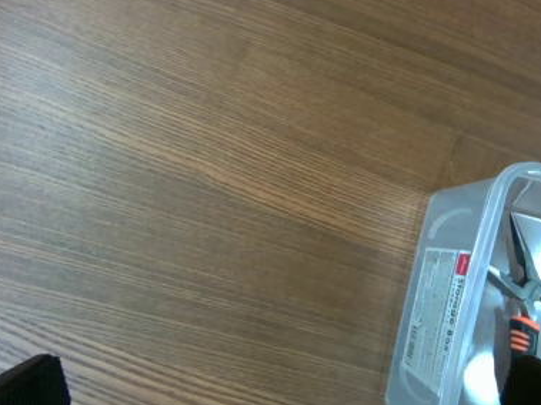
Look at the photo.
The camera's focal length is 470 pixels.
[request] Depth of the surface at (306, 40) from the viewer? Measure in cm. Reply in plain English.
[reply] The range from the camera to the surface at (306, 40) is 32.4 centimeters.
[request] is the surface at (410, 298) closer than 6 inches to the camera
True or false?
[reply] False
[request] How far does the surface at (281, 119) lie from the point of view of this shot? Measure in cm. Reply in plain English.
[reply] The z-distance from the camera to the surface at (281, 119) is 32.0 centimeters.
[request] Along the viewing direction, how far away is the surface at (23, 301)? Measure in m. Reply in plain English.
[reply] Relative to the camera, the surface at (23, 301) sits at a depth of 0.295 meters.
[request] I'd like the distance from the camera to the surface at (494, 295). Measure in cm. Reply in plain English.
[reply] Looking through the camera, the surface at (494, 295) is about 33.6 centimeters away.
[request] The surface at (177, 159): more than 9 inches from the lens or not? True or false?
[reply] True
